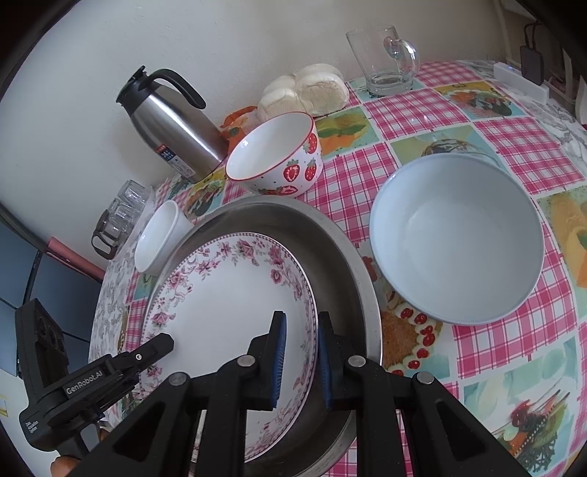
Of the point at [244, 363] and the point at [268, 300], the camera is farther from the point at [268, 300].
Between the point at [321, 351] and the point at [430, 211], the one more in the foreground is the point at [321, 351].
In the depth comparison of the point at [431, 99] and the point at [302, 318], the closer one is the point at [302, 318].
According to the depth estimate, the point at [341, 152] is 25 centimetres from the camera.
